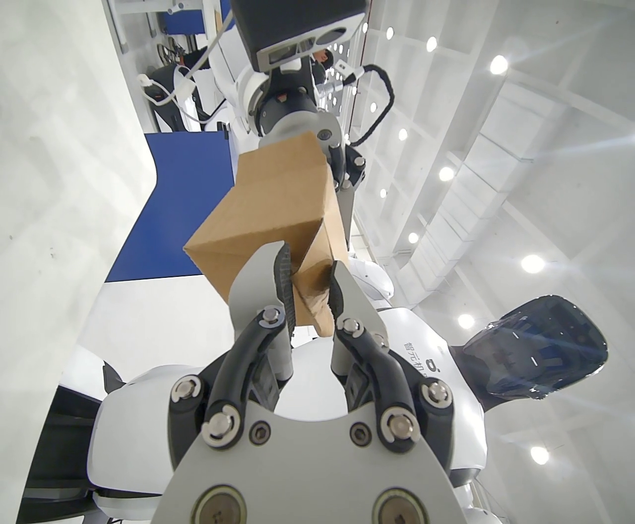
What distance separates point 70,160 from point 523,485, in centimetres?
624.5 cm
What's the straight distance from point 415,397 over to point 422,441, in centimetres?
1.6 cm
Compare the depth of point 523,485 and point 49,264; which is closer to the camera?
point 49,264
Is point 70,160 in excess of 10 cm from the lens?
yes
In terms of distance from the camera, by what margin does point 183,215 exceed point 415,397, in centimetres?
95.7 cm
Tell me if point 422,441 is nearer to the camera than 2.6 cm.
no
